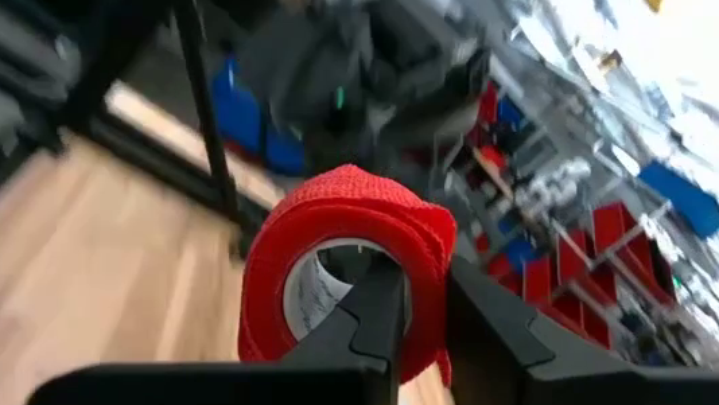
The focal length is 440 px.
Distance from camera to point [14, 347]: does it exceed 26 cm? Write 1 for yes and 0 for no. 1
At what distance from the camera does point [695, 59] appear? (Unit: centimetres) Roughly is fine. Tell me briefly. Seen from the camera, point [695, 59] lies at a depth of 387 cm.
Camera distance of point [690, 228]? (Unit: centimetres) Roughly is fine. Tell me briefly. Looking through the camera, point [690, 228] is about 280 cm away.
